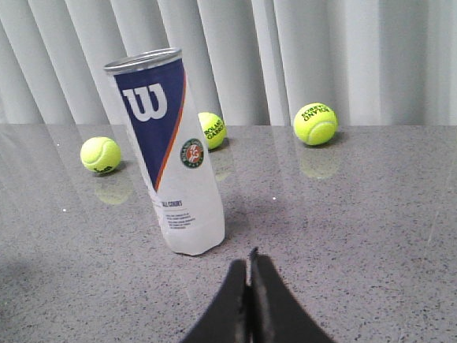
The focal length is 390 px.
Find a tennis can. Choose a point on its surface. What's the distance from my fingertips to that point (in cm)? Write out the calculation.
Where the fingertips would meet: pixel (254, 286), depth ≈ 11.7 cm
Tennis can: pixel (165, 133), depth ≈ 34.9 cm
Forward = object depth - fingertip depth = 34.9 - 11.7 = 23.2 cm
Right of the fingertips ≈ -7.4 cm
Down from the fingertips ≈ -7.4 cm
Distance = √(forward² + right² + down²) = √(23.2² + (-7.4)² + (-7.4)²) = 25.5 cm
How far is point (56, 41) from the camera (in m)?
0.929
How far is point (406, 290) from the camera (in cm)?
32.8
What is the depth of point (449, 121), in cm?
62.5
